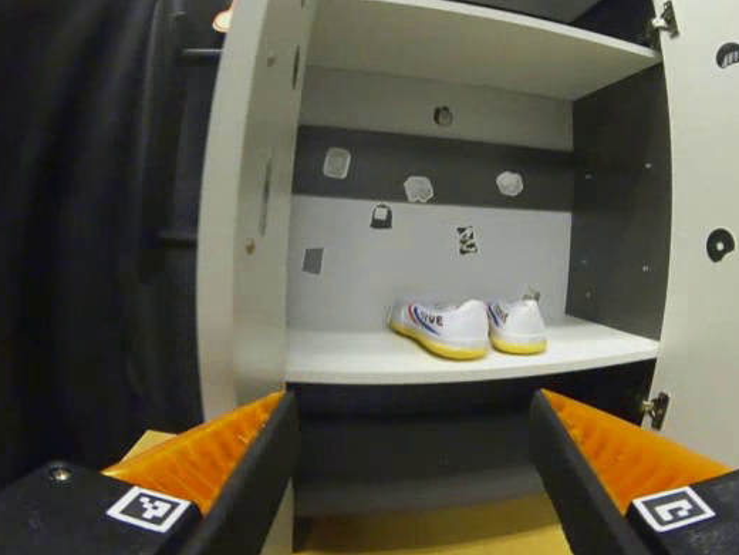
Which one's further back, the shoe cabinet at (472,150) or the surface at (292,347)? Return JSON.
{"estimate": "shoe cabinet at (472,150)"}
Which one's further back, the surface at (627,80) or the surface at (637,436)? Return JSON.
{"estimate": "surface at (627,80)"}
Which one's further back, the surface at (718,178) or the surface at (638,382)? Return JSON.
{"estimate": "surface at (638,382)"}
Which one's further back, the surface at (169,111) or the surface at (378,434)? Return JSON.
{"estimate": "surface at (169,111)"}
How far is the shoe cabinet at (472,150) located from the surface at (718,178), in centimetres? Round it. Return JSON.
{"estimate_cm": 39}
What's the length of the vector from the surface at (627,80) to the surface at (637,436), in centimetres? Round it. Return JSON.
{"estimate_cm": 64}
